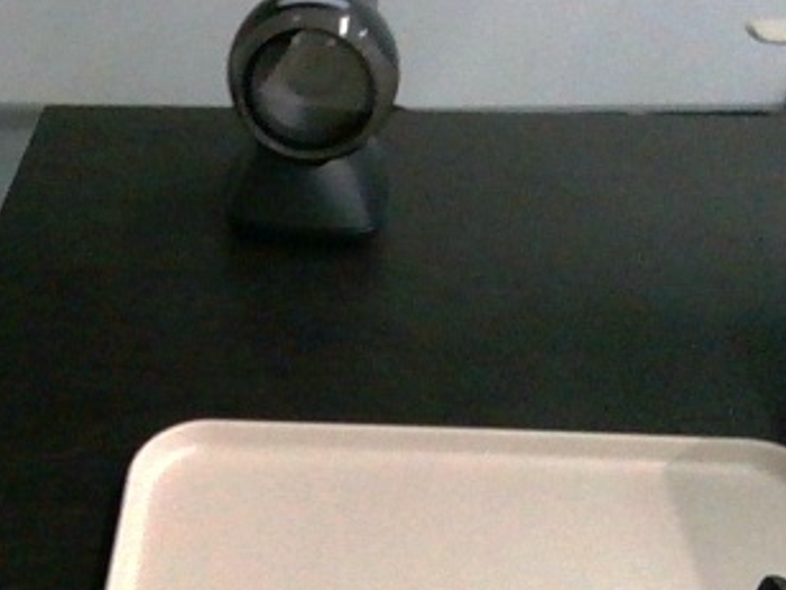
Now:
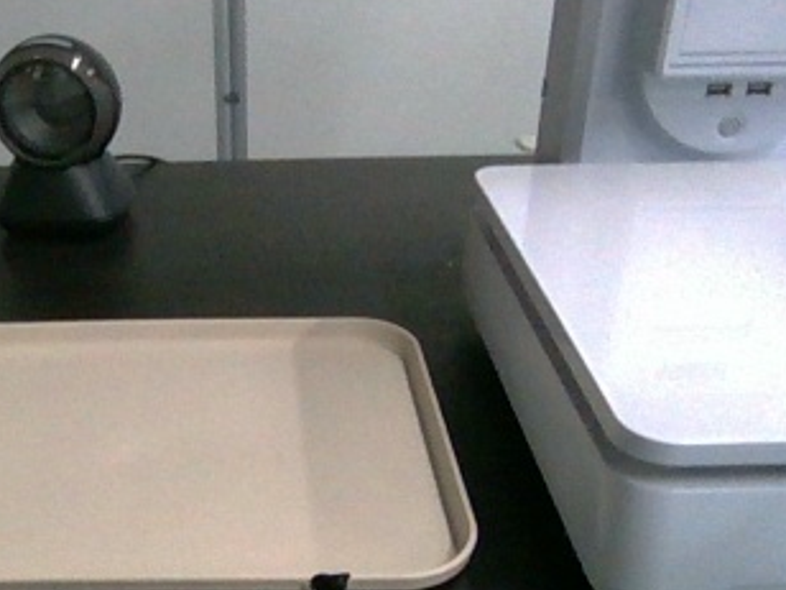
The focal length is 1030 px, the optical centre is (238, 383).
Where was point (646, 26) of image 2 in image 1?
out of view
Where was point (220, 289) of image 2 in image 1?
[538, 354]
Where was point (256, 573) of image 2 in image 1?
out of view
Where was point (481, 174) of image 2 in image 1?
out of view
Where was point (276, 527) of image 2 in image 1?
out of view
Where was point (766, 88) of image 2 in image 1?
out of view
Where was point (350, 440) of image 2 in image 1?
out of view
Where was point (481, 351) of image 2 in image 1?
out of view
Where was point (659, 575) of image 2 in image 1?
out of view
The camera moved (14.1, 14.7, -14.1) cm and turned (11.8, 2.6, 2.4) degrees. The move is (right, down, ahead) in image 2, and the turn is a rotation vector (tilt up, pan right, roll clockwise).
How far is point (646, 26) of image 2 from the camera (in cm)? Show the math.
Same point in image 1: out of view, so can't triangulate
Depth ~ 60.1 cm
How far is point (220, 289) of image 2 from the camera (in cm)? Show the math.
Same point in image 1: (538, 354)
Lens distortion: small
With the camera's turn undone = (538, 354) rotated by (-11.8, -2.6, -2.4) degrees = (495, 555)
Shift in x = 495 - 220 = 275 px
Pixels from centre = 495 - 238 = 257 px
Depth = (focal length * move right - pixels from centre * move ahead) / shift = (1030 * 14.1 - 257 * (-14.1)) / 275 = (14523 - (-3623.7)) / 275 = 18146.7 / 275 = 66.0 cm
